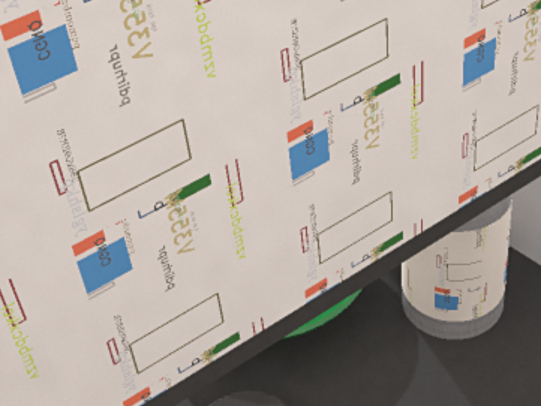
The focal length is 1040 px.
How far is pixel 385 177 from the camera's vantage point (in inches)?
13.96

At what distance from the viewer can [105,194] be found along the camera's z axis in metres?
0.28

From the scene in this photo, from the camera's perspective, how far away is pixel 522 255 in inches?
23.09

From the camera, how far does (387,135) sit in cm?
34.2

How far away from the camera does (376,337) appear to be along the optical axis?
555mm

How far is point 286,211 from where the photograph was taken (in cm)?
33.3
